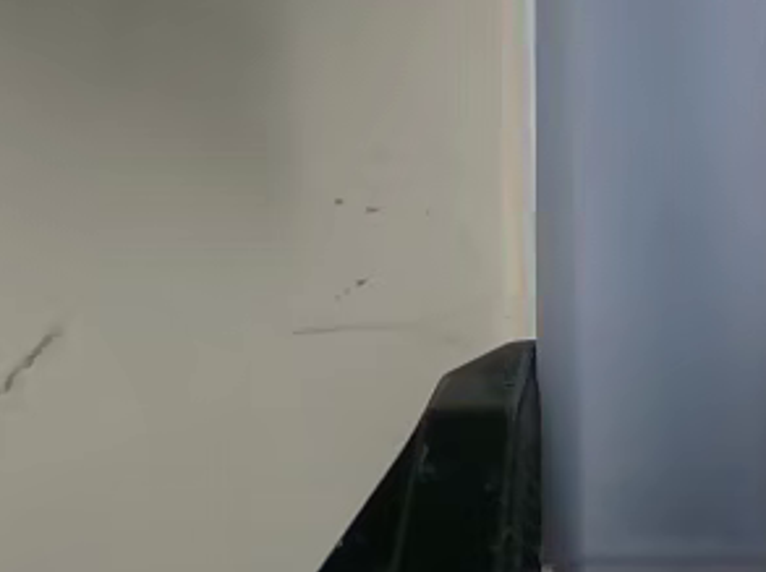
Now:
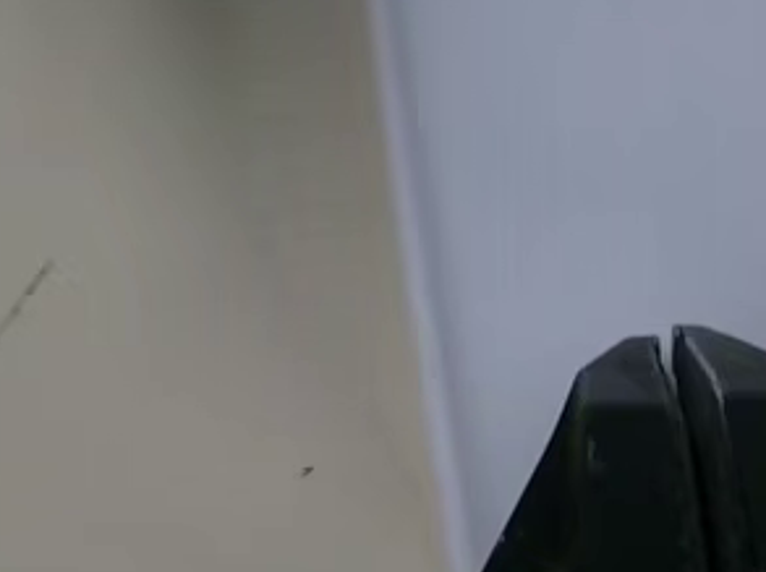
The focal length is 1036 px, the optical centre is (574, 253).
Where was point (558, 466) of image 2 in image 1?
on the gripper
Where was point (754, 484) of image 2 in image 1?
on the gripper
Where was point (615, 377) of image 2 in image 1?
on the gripper
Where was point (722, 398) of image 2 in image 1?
on the gripper
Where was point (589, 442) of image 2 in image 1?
on the gripper
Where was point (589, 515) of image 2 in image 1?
on the gripper
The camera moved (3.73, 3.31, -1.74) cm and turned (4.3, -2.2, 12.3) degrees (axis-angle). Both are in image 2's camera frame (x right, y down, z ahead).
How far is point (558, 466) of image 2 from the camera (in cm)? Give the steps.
In image 1: it moves with the camera, so can't triangulate
Depth ≈ 7.2 cm
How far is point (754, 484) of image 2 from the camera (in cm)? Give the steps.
In image 1: it moves with the camera, so can't triangulate
Depth ≈ 6.9 cm
